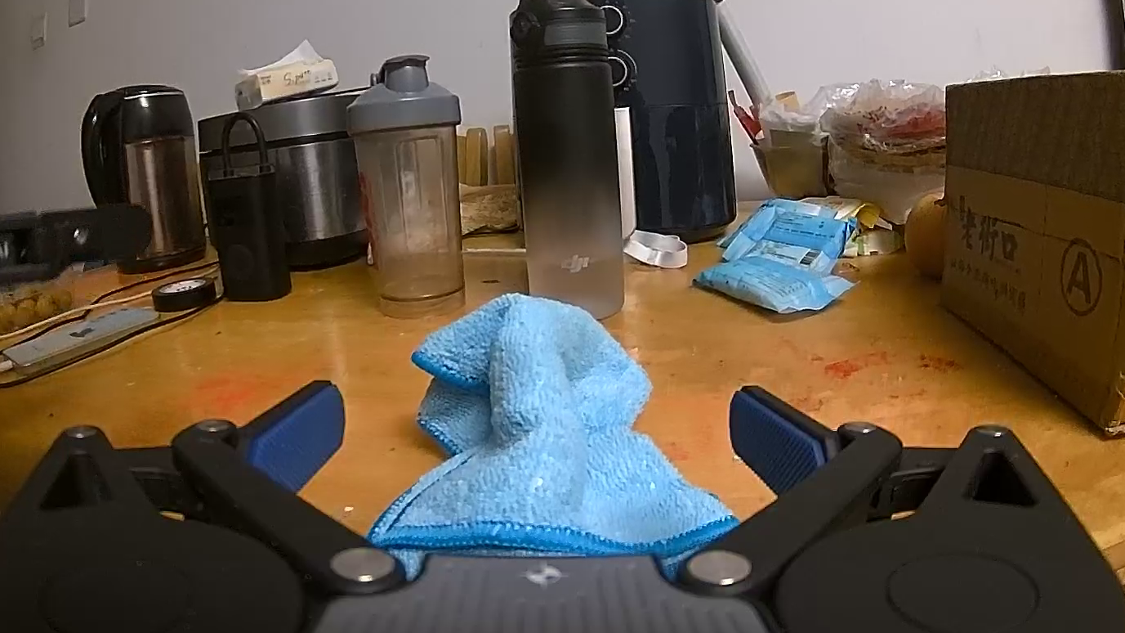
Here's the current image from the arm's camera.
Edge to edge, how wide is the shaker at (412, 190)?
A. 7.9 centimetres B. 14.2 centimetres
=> A.
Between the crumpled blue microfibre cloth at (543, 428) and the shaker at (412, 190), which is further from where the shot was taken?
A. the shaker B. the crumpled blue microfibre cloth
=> A.
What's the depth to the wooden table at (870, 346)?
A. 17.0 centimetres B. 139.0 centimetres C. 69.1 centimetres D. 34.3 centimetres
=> D.
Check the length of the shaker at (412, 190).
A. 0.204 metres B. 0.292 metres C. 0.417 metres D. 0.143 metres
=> A.
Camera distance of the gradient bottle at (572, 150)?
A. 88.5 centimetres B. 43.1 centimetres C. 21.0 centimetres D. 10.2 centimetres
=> B.
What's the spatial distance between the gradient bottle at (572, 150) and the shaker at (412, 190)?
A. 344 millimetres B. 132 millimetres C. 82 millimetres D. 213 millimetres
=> B.
